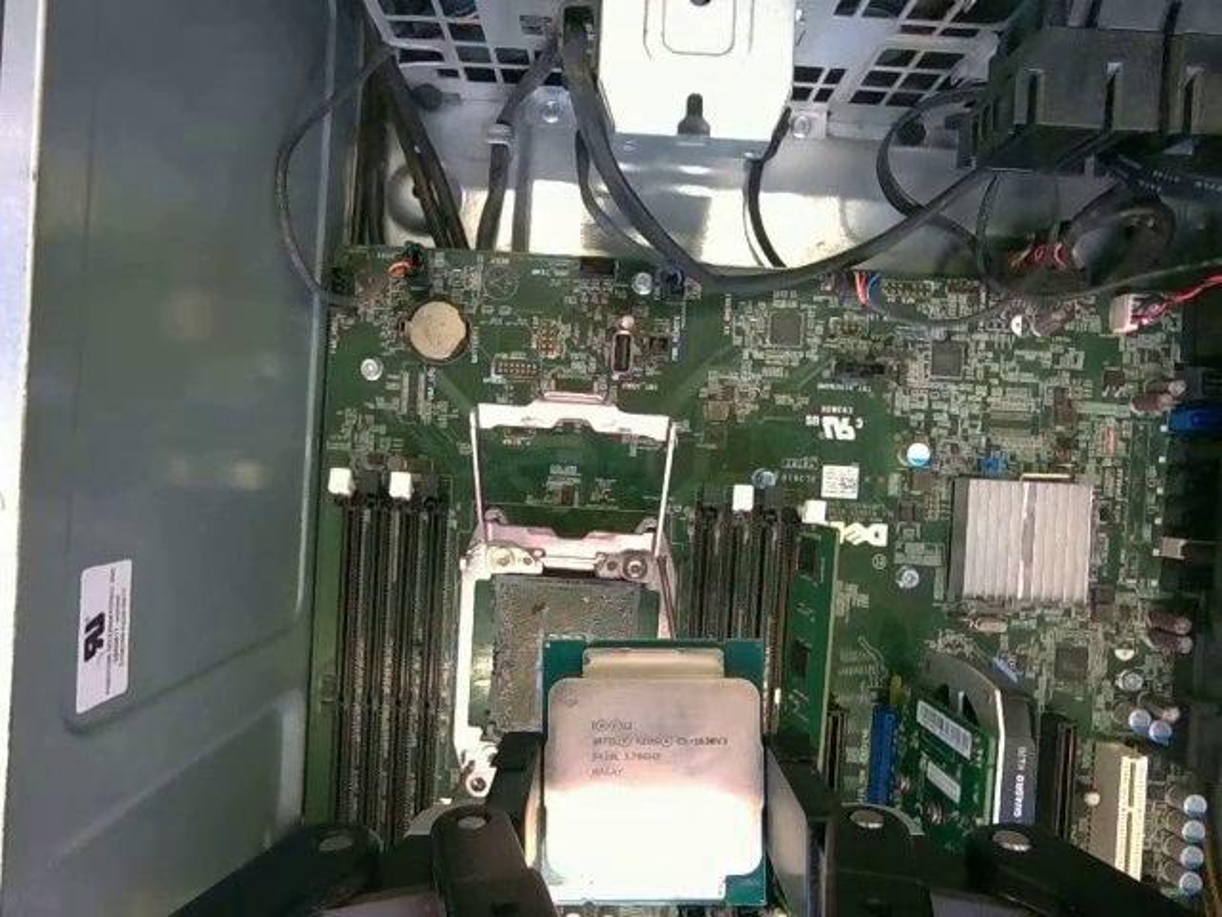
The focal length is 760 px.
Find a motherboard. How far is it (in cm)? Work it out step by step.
Position in the image: (583, 447)
Edge pixels: (319, 535), (1157, 593)
Size in the image = √((1157 − 319)² + (593 − 535)²) = 840 px
Actual size ≈ 30.0 cm
Depth = focal length × actual size ÷ size in the image = 760 × 30.0 ÷ 840 = 27.1 cm
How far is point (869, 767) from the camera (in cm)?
26.9
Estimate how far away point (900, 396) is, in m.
0.27
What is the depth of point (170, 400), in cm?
17.9
